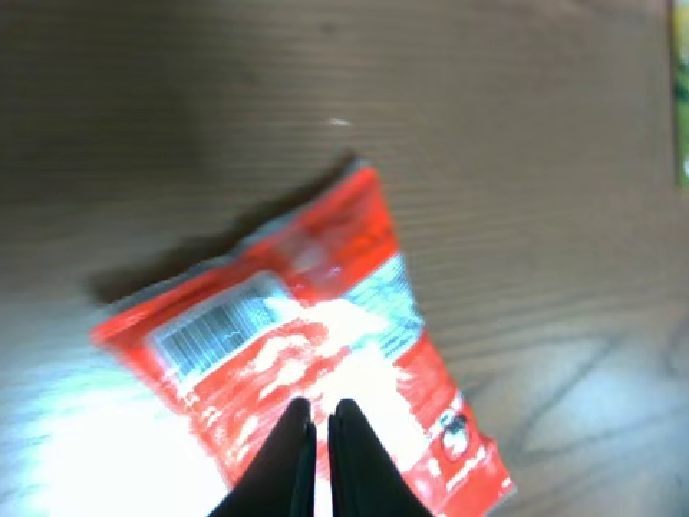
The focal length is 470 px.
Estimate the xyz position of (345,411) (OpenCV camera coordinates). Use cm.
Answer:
(0.0, 2.8, 8.4)

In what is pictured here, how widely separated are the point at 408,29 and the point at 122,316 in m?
0.160

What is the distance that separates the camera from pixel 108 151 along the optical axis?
0.481 feet

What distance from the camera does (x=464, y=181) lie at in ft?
0.718

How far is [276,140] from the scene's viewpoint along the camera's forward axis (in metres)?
0.174

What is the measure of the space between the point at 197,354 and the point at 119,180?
6.3cm

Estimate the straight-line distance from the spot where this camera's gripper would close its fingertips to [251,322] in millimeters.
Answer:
73

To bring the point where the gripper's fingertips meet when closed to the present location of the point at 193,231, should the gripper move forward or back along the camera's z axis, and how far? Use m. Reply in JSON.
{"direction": "forward", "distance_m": 0.067}

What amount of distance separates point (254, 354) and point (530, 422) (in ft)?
0.563

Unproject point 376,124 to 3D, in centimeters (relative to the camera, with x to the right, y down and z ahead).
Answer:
(1.3, -5.5, 19.4)

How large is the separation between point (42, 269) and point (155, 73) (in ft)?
0.240

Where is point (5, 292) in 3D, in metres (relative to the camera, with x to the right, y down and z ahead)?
(-0.104, 0.010, 0.136)

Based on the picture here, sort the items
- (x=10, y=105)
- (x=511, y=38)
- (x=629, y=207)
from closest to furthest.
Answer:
(x=10, y=105)
(x=511, y=38)
(x=629, y=207)

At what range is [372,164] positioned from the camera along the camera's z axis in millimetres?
195

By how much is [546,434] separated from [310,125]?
21.2 cm

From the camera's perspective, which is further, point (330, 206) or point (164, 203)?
point (330, 206)

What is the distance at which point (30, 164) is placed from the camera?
0.448 ft

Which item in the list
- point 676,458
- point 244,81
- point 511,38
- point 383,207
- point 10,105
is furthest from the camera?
point 676,458

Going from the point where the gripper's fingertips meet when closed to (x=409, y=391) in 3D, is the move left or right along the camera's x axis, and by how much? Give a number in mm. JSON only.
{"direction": "right", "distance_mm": 33}

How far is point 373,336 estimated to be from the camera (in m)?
0.187

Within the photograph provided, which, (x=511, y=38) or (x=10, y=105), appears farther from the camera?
(x=511, y=38)

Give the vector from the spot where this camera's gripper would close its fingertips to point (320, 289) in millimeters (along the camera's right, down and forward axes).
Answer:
(-3, -22, 80)

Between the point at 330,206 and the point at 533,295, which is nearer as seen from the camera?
the point at 330,206

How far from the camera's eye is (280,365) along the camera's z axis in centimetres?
16.8

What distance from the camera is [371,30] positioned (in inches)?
7.42

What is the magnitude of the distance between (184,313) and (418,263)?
0.105 metres

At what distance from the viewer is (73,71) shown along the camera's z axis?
0.459 ft
